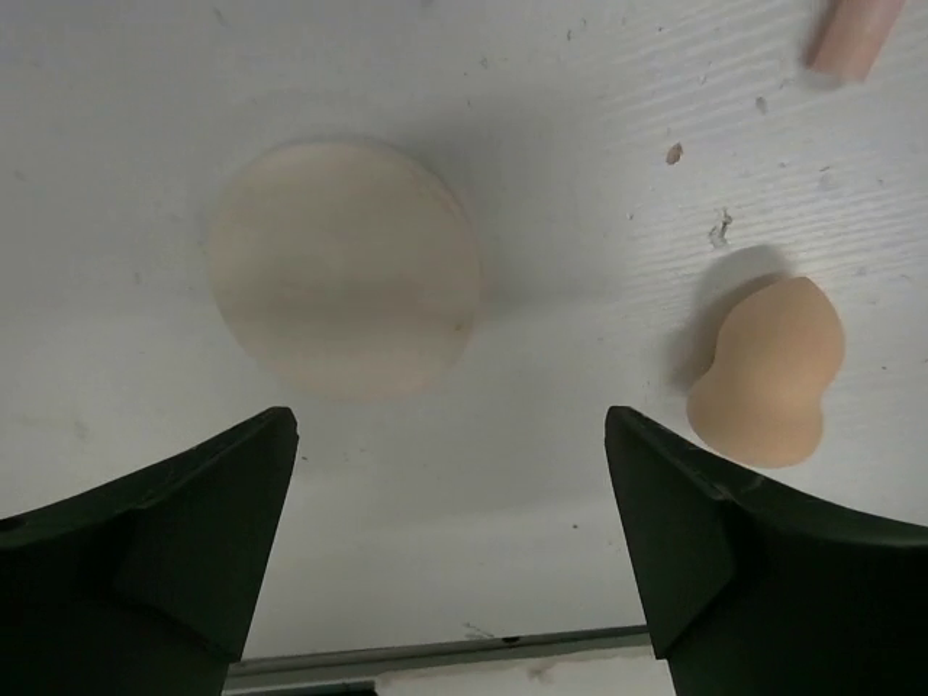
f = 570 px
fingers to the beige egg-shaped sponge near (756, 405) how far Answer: Approximately 9.4 cm.
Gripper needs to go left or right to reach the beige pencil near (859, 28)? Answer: The beige pencil near (859, 28)? right.
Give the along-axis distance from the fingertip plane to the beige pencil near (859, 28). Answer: 6.7 cm from the fingertips.
